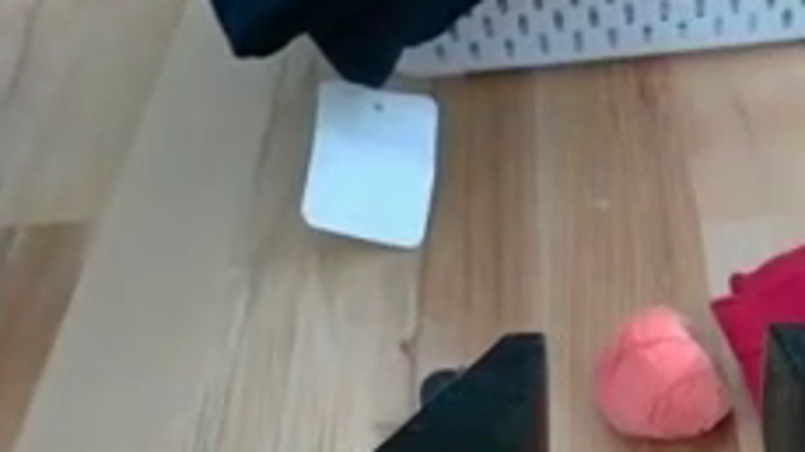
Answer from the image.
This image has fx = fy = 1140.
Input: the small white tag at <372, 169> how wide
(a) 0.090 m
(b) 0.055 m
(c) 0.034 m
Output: (c) 0.034 m
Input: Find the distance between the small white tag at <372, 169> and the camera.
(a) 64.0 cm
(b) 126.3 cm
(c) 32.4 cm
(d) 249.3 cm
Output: (c) 32.4 cm
